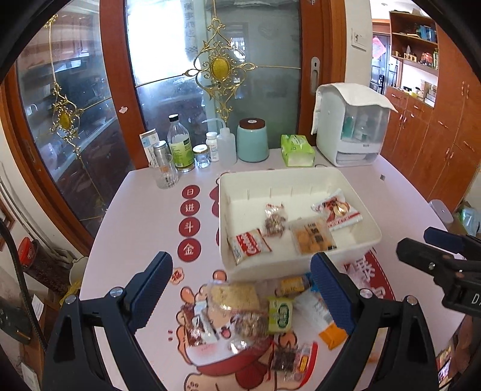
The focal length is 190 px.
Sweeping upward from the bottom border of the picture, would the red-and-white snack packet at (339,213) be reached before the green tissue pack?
Yes
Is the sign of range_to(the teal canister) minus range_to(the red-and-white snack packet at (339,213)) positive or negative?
Positive
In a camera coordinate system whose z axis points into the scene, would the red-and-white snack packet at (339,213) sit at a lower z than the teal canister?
Yes
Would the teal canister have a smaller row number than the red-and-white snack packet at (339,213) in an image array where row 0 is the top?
Yes
